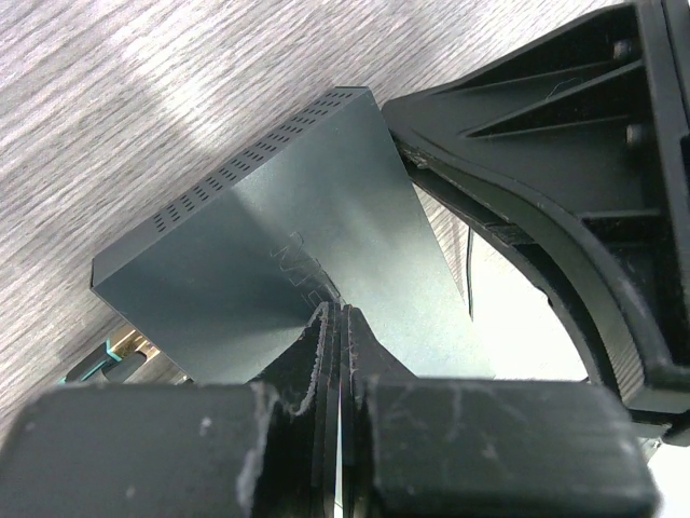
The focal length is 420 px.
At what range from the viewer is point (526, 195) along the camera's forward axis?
10.1 cm

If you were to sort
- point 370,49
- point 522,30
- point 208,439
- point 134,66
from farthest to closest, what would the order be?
point 522,30 > point 370,49 > point 134,66 > point 208,439

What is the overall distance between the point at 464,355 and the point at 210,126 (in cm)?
14.8

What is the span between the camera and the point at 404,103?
148 millimetres

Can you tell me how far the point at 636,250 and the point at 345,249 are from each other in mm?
82

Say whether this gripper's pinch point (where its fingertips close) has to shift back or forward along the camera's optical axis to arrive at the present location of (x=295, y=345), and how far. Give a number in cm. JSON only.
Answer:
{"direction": "back", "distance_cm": 4.7}

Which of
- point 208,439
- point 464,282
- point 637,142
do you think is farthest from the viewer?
point 464,282

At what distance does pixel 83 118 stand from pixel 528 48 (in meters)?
0.130

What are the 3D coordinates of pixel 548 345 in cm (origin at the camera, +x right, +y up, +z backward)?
(13.4, -5.6, -27.9)

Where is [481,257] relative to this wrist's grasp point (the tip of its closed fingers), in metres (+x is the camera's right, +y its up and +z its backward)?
(0.073, 0.020, -0.068)

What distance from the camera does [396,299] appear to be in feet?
0.541

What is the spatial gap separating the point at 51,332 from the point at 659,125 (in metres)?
0.175

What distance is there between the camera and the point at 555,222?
3.68 inches

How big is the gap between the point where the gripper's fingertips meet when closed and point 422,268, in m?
0.039

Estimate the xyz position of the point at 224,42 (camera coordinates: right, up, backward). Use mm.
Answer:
(-37, 67, -129)

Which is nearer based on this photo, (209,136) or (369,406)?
(369,406)

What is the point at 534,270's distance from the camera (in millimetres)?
123

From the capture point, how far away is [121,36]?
11.6 cm

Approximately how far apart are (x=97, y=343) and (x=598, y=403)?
151 millimetres

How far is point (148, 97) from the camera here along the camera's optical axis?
0.408 feet

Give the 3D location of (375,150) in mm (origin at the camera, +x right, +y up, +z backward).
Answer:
(9, 35, -134)

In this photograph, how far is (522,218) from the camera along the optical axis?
108 millimetres

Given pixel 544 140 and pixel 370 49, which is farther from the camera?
pixel 370 49

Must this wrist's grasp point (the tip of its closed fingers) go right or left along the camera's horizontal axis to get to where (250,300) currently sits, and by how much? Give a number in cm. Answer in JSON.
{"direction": "left", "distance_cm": 2.7}

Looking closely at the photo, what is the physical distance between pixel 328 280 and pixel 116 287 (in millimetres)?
64

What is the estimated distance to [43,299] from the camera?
0.129m

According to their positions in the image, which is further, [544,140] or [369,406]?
[544,140]
